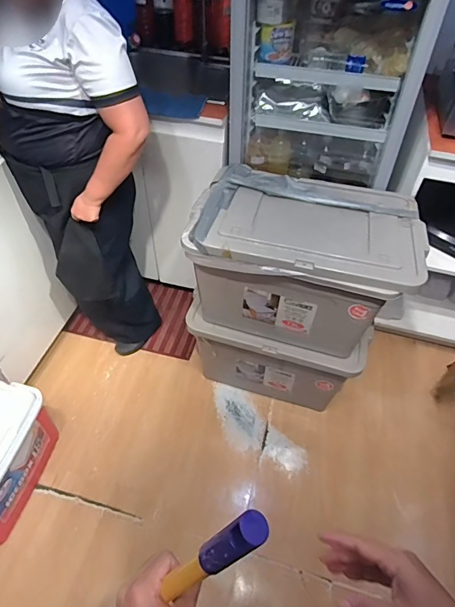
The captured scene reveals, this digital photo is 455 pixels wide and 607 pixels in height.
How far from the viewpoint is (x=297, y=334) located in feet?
4.203

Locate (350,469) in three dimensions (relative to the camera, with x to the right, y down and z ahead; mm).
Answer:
(453, 611, 1523)

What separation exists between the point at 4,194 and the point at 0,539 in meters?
1.058

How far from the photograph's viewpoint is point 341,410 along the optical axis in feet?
5.291

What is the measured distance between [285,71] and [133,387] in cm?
127.5

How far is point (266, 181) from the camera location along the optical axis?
1287mm

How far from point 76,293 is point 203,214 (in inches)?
21.74

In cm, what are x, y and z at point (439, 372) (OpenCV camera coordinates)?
(93.9, 30.3, 180.4)

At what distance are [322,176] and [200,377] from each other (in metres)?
0.916

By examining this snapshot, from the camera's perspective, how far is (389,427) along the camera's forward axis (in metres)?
1.599

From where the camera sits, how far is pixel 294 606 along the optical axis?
123.6 cm

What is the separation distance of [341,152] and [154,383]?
1133 mm

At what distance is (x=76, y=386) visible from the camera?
162.3 centimetres

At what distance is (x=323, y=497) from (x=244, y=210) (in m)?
1.033

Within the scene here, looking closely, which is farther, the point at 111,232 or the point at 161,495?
the point at 161,495

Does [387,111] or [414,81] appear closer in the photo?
[414,81]

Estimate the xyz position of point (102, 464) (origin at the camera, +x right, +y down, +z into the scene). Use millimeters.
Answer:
(-443, 569, 1462)

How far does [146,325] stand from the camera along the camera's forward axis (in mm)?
1708

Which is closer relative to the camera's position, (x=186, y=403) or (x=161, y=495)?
(x=161, y=495)

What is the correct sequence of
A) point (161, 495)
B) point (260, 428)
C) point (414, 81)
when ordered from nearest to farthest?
point (414, 81), point (161, 495), point (260, 428)

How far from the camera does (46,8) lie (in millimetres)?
899

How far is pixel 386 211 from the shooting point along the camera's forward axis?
47.35 inches

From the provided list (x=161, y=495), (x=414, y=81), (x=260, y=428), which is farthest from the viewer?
(x=260, y=428)
